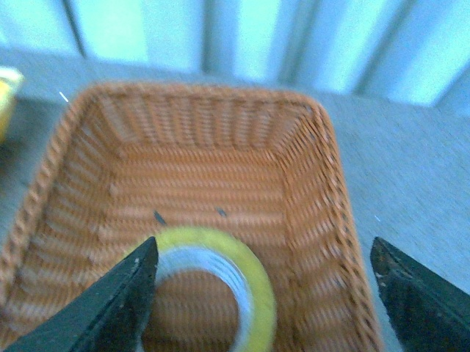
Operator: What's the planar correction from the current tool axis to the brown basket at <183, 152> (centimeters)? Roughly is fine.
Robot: Left: 6 centimeters, then down: 6 centimeters
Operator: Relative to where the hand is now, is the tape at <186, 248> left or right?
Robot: Left
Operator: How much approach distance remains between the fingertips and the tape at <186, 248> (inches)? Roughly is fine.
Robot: 4 inches
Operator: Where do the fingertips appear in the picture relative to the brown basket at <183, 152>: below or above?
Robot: Below
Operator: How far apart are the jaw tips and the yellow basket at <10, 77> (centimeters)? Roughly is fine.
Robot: 36 centimeters
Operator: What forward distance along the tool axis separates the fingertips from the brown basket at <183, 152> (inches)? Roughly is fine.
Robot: 8 inches
